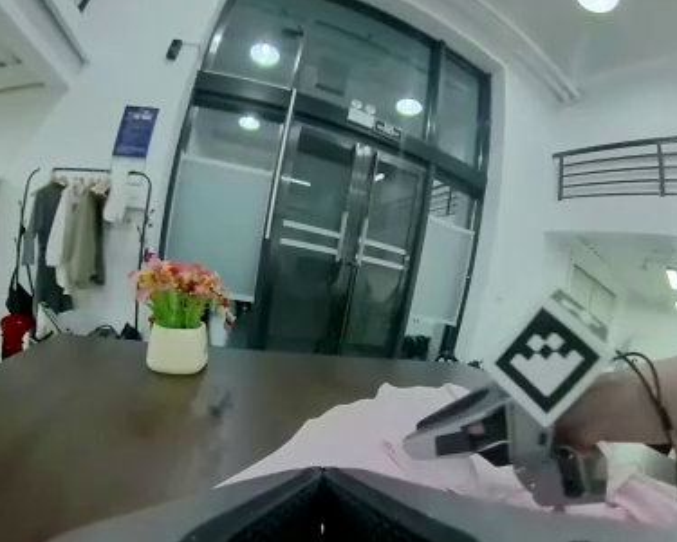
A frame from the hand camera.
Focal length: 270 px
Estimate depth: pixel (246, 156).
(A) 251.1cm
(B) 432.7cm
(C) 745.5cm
(A)

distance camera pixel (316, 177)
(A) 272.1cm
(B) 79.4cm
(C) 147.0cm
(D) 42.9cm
(A)

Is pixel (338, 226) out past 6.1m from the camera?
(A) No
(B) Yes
(A)

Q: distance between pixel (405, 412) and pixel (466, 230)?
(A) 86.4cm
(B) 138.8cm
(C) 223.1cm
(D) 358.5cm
(D)

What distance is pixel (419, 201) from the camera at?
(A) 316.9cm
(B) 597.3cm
(A)

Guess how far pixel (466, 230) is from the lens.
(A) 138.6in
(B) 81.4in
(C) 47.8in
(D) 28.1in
(A)

